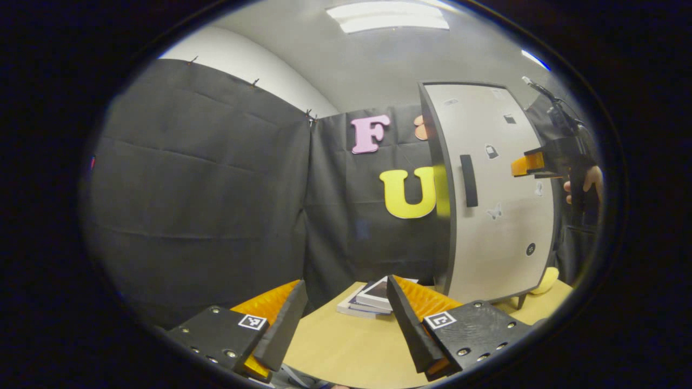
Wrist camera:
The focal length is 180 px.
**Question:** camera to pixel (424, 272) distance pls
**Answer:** The camera sees pixel (424, 272) at a depth of 82.7 centimeters.

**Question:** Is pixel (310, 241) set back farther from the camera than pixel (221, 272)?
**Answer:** yes

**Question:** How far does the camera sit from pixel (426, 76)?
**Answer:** The distance between the lens and pixel (426, 76) is 159.7 centimeters.

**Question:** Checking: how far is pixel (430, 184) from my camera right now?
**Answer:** The picture puts pixel (430, 184) at a depth of 89.1 centimeters.

